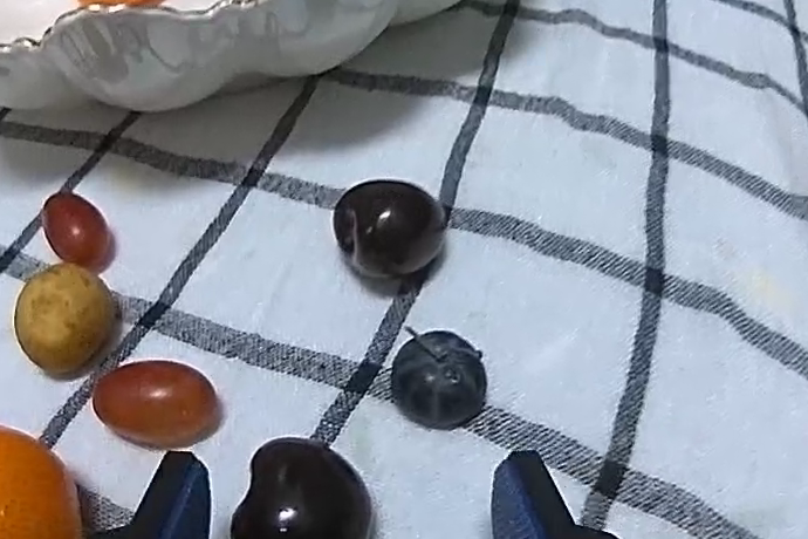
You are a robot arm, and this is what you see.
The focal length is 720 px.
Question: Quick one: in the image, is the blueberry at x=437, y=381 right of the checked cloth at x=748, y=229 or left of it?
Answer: Left.

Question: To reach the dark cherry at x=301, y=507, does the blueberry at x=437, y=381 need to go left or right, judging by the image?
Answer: Left.

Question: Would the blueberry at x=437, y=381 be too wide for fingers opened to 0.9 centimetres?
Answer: Yes.

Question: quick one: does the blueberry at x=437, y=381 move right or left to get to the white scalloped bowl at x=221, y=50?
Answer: Left.

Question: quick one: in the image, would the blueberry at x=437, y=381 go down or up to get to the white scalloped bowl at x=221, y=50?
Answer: Up.

